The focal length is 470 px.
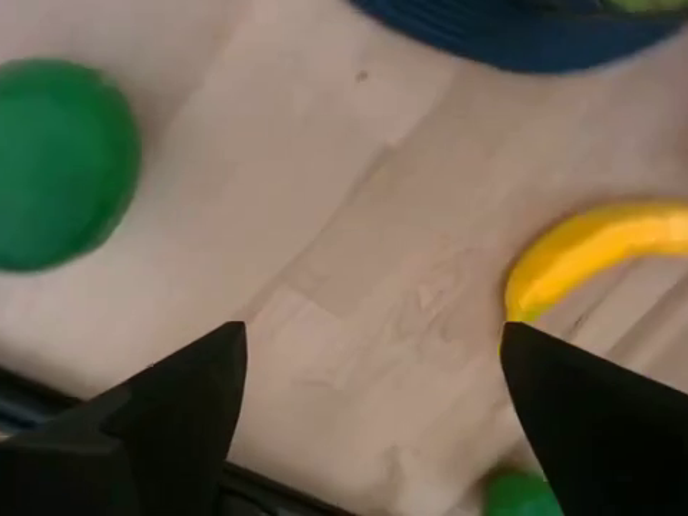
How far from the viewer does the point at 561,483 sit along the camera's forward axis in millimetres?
89

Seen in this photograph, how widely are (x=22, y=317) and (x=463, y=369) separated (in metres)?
0.256

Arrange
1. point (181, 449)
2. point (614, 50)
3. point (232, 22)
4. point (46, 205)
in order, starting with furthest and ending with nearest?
point (614, 50), point (232, 22), point (46, 205), point (181, 449)

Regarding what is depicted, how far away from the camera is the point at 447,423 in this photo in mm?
325

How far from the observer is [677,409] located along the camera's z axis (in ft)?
0.210

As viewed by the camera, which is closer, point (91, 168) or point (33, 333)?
point (91, 168)

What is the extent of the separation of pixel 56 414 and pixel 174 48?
0.615ft

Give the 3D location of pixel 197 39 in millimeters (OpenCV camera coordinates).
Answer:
(-63, -94, 199)

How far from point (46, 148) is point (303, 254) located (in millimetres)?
129

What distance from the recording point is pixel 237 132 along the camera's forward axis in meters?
0.217

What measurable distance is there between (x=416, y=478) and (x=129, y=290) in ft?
0.792

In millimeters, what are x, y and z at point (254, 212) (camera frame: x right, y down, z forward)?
(-45, -23, 234)

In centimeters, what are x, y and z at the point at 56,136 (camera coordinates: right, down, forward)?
(-9.5, -4.0, 15.2)

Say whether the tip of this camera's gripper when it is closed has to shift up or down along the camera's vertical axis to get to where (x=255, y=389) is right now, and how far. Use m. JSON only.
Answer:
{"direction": "down", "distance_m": 0.058}

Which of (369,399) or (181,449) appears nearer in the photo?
(181,449)

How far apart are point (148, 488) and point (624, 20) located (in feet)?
0.963

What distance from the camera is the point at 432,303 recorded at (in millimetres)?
282

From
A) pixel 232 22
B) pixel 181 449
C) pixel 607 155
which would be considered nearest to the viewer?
pixel 181 449

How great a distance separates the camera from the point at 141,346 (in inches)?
9.65

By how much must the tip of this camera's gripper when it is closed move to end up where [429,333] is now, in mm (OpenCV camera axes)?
(44, 27, 181)

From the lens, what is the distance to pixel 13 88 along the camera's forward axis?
5.93 inches

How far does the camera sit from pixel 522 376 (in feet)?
0.339

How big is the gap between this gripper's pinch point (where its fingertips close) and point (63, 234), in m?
0.124

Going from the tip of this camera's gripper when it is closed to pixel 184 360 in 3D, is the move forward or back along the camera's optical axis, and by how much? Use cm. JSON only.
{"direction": "back", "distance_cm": 2.7}

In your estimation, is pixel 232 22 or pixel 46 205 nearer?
pixel 46 205

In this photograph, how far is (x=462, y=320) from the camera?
11.51 inches

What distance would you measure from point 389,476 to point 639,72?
0.301 m
